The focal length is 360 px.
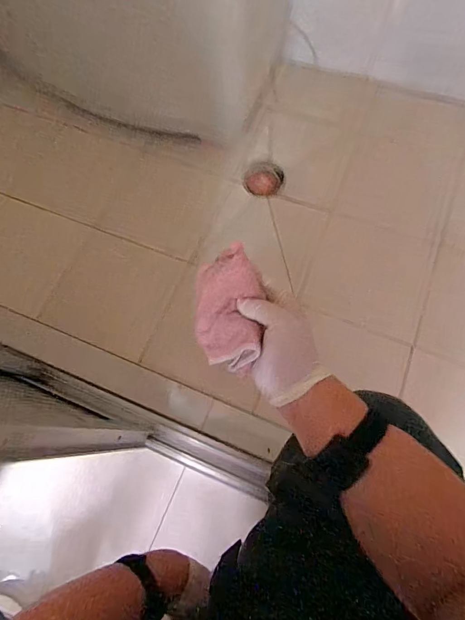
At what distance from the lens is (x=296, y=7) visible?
41.89 inches

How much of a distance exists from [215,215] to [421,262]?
0.574 meters

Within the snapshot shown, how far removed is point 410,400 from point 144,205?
102.7cm

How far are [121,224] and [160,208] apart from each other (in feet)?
0.393

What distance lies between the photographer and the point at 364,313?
103.1 centimetres

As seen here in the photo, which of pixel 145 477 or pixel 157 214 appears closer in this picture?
pixel 145 477

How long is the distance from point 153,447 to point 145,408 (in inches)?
3.38

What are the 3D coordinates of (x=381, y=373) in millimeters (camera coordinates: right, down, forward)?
(359, 153, 877)

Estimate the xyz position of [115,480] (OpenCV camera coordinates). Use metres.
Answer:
(-0.259, 0.378, 0.806)

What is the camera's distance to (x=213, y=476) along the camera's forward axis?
0.762 meters

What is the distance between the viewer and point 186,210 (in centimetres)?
106.2

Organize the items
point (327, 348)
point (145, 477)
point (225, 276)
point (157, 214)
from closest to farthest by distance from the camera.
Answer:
point (225, 276)
point (145, 477)
point (327, 348)
point (157, 214)

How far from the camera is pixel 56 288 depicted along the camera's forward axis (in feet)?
3.194

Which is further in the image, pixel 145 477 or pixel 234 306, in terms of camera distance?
pixel 145 477

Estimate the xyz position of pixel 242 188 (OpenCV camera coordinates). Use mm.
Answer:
(29, -356, 1064)

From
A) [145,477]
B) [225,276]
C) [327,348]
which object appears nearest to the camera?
[225,276]

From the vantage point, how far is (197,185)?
1045 mm

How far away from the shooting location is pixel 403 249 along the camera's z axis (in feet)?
3.207

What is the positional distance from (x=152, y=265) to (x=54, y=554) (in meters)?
0.728

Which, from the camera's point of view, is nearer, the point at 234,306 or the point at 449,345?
the point at 234,306

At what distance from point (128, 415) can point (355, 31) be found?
3.977 ft

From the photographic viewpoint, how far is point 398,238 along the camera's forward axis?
0.992 metres

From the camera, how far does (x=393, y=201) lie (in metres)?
1.045
